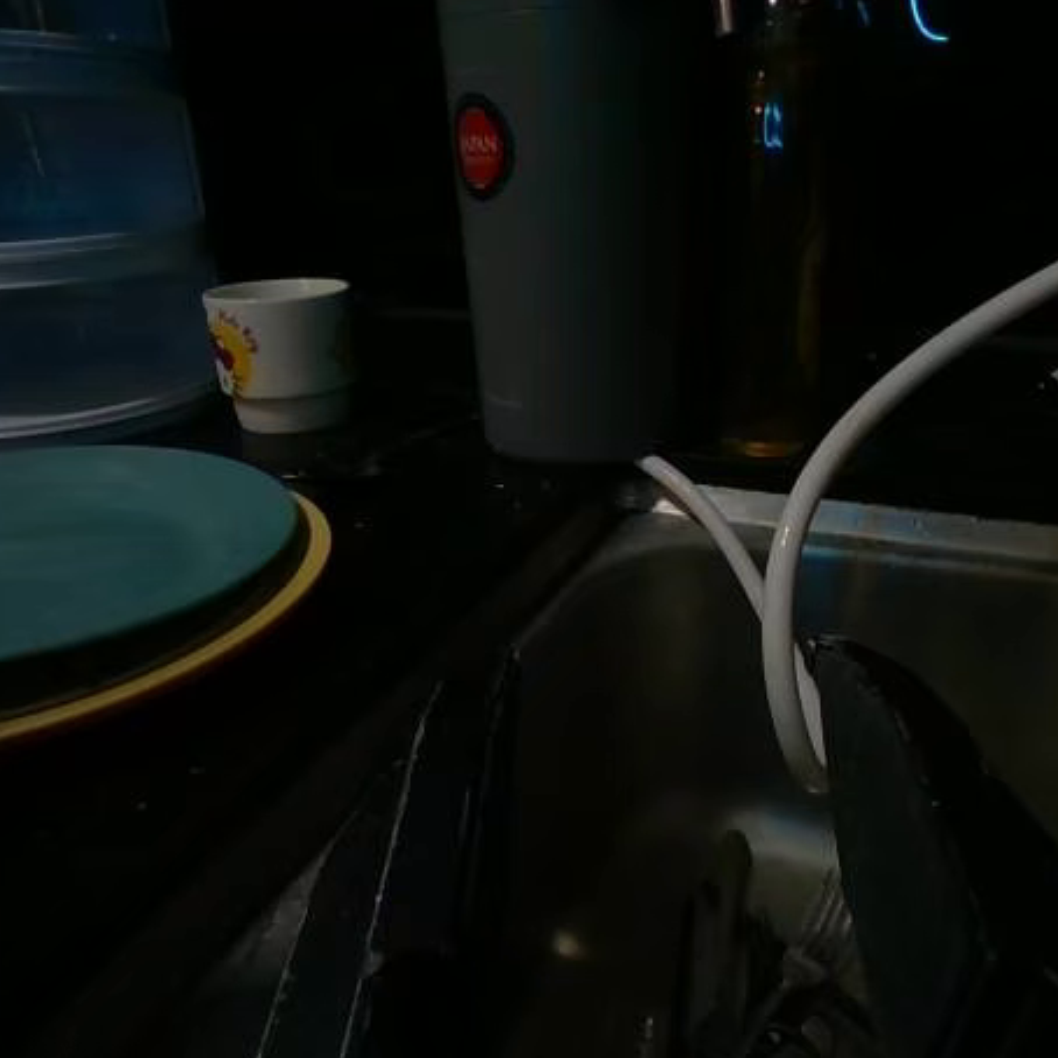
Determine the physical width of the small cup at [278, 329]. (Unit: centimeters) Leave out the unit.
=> 7.4
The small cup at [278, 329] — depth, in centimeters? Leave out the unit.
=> 53.0
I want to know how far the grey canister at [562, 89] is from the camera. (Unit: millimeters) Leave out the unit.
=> 416
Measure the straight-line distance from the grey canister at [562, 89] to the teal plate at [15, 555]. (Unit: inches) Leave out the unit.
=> 11.7
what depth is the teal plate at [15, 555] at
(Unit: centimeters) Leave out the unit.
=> 36.8
